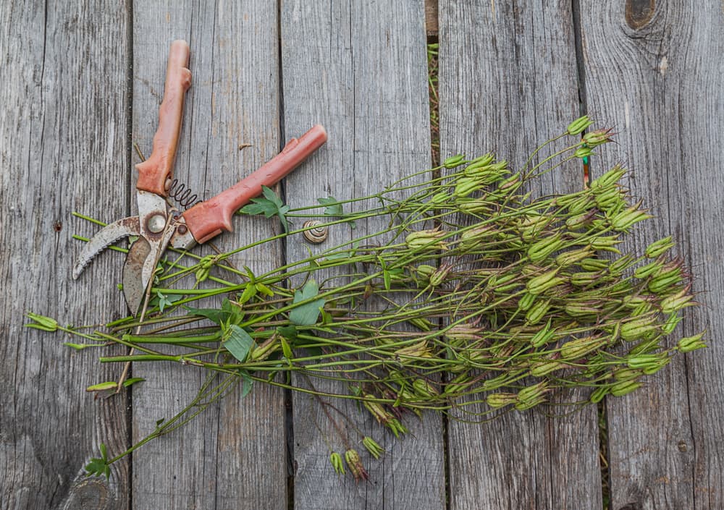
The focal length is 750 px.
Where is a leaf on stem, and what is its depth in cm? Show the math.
Position in the image: (307, 308)
Edge pixels: (300, 325), (313, 280)
Apparent size = √((313 − 300)² + (325 − 280)²) = 47 px
Actual size ≈ 3.2 cm
Depth = focal length × actual size ÷ apparent size = 750 × 3.2 ÷ 47 = 51.1 cm
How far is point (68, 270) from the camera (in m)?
0.578
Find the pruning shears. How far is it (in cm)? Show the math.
Position in the image: (158, 184)
Edge pixels: (77, 277), (316, 125)
Apparent size = √((316 − 77)² + (277 − 125)²) = 283 px
Actual size ≈ 21.2 cm
Depth = focal length × actual size ÷ apparent size = 750 × 21.2 ÷ 283 = 56.2 cm
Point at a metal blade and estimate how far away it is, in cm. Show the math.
Position in the image: (135, 274)
Edge pixels: (131, 312), (140, 237)
Apparent size = √((140 − 131)² + (312 − 237)²) = 76 px
Actual size ≈ 5.6 cm
Depth = focal length × actual size ÷ apparent size = 750 × 5.6 ÷ 76 = 55.3 cm
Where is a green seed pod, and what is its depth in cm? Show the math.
Position in the image: (581, 347)
Edge pixels: (560, 353), (604, 340)
Apparent size = √((604 − 560)² + (353 − 340)²) = 46 px
Actual size ≈ 3.2 cm
Depth = focal length × actual size ÷ apparent size = 750 × 3.2 ÷ 46 = 52.2 cm
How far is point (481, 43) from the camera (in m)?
0.609
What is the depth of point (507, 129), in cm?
60.3
